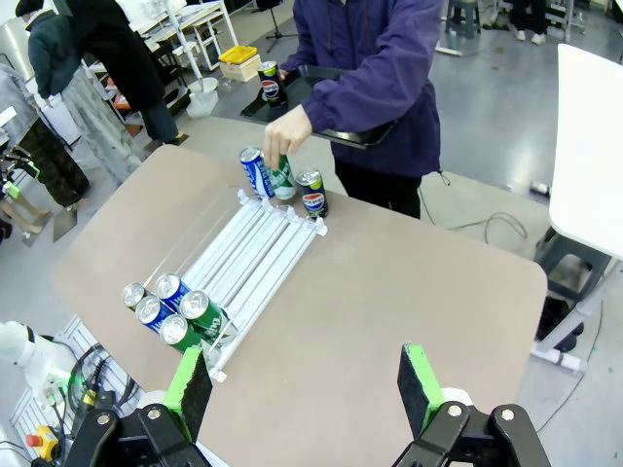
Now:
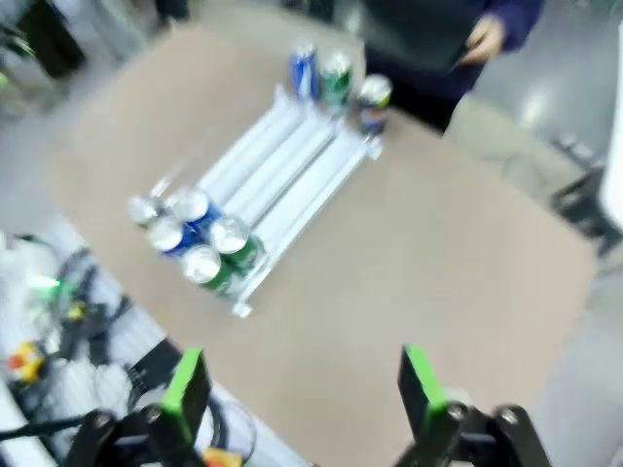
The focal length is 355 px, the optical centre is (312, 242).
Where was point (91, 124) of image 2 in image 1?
[94, 237]
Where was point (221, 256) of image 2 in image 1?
[188, 321]
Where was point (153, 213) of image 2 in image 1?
[140, 297]
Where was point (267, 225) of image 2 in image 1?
[237, 302]
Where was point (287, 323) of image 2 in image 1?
[259, 382]
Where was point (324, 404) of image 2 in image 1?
[298, 450]
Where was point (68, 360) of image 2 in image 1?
hidden
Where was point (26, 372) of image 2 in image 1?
[42, 451]
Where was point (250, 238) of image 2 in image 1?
[211, 305]
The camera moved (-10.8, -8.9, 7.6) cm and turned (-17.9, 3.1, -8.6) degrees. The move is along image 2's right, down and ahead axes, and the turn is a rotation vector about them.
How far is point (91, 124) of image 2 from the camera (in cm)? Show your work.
Same point in image 1: (94, 237)
Lens distortion: too large to triangulate
Depth ≈ 73.0 cm
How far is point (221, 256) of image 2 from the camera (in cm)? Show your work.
Same point in image 1: (188, 321)
Lens distortion: too large to triangulate
Depth ≈ 44.8 cm
